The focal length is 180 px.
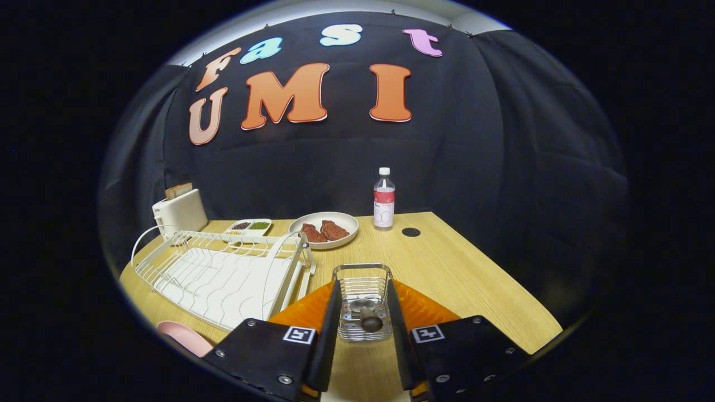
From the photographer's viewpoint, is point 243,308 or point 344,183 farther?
point 344,183

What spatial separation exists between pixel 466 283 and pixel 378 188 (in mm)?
341

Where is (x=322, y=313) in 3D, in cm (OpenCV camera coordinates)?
(-2.5, 7.3, 9.2)

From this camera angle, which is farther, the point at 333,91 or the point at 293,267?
the point at 333,91

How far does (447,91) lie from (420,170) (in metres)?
0.42

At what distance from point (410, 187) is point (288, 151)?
485mm

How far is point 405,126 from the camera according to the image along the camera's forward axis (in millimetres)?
594

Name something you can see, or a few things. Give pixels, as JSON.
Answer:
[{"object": "basket", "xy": [362, 279]}, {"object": "spoon", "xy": [366, 314]}]

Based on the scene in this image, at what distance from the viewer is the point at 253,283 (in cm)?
26.3

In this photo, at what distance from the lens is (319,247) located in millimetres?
407

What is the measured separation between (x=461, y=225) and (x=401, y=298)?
29.87 inches

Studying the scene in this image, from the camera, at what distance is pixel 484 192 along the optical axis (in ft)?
2.04

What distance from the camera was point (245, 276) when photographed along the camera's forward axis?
0.28 meters

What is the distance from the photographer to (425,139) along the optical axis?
24.33 inches

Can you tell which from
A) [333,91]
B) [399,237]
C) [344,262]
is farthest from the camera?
[333,91]

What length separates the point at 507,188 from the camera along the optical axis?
55.0cm

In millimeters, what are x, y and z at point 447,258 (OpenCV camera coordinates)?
(187, 126, 357)

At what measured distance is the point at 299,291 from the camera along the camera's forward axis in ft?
0.87
